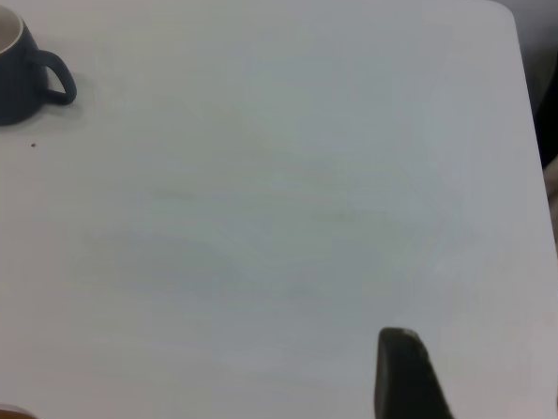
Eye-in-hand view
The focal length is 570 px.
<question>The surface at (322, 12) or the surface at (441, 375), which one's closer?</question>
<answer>surface at (441, 375)</answer>
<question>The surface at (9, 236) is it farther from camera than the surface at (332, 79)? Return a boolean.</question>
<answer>False</answer>
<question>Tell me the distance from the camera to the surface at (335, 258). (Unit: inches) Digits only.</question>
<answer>20.8</answer>
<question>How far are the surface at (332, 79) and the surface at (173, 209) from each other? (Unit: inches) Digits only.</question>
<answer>9.5</answer>
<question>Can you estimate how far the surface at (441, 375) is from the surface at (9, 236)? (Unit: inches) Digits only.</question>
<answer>15.4</answer>
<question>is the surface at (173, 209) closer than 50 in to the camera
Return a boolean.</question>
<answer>True</answer>
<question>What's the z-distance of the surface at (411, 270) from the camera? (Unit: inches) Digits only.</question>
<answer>20.9</answer>
